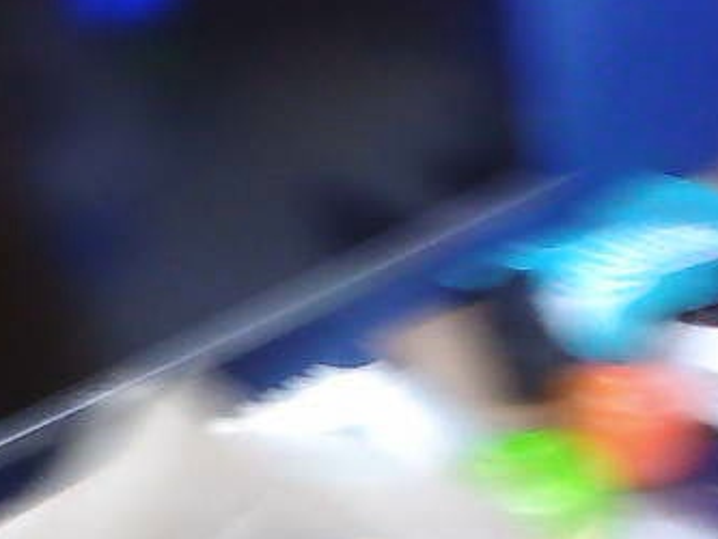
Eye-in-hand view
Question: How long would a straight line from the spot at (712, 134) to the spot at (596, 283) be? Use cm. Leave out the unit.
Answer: 26.0

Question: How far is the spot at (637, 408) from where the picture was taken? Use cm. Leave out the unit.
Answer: 59.6

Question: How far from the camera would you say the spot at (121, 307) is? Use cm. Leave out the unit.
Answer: 50.1

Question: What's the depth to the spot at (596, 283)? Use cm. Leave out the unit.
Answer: 71.7

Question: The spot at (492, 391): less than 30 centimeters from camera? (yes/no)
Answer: No

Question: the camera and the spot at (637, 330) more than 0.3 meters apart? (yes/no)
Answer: Yes

